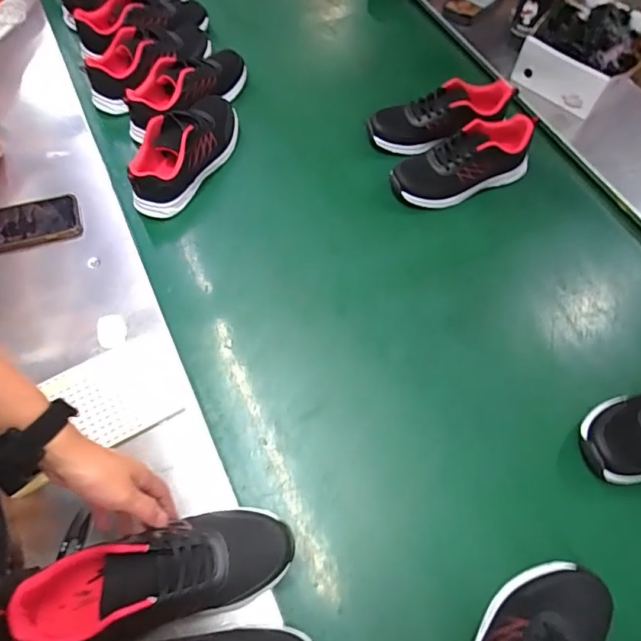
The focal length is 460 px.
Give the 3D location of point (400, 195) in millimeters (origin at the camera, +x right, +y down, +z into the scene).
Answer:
(137, -215, 791)

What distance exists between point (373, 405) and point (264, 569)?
0.26 meters

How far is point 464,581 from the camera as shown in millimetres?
550

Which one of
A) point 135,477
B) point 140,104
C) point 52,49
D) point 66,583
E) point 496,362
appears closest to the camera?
point 135,477

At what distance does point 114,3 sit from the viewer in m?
0.89

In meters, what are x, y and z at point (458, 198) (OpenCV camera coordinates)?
(0.241, -0.213, 0.807)

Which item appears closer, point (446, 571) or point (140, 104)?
point (446, 571)

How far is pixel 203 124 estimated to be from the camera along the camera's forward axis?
2.580 ft

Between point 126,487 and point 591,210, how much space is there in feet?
2.73

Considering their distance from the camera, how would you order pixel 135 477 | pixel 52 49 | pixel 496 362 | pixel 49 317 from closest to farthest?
pixel 135 477
pixel 496 362
pixel 49 317
pixel 52 49

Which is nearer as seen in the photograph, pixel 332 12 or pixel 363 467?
pixel 363 467

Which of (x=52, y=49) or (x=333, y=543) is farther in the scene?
(x=52, y=49)

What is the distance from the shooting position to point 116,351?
0.63 meters

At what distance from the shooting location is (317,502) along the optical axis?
0.59 meters

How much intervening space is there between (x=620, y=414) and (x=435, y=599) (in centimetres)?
33.4

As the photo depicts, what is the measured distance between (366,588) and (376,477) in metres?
0.13

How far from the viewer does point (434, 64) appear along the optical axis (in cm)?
107.5

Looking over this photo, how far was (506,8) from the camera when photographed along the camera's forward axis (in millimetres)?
1084

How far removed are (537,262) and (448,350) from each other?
21.7cm

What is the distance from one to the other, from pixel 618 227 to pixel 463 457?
51.3 cm

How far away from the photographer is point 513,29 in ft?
3.20

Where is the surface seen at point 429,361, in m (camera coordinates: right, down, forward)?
(0.161, 0.061, 0.684)

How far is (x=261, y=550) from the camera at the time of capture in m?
0.48
